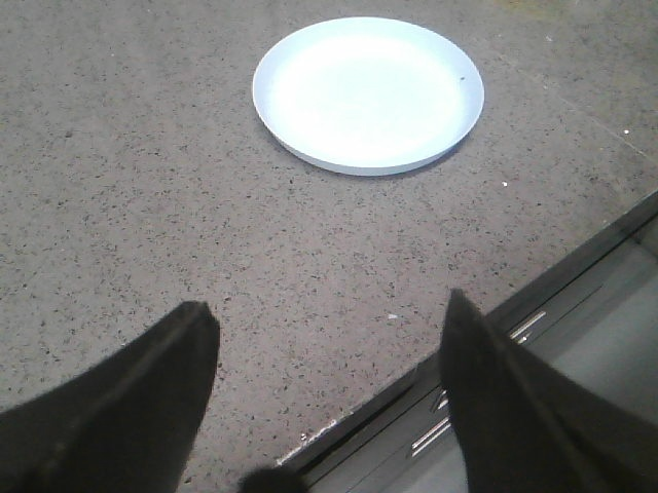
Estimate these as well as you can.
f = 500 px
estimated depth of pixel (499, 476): 3.5 in
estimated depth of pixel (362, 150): 15.0 in
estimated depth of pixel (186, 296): 12.4 in
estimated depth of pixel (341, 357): 11.4 in
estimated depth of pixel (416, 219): 13.8 in
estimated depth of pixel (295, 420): 10.6 in
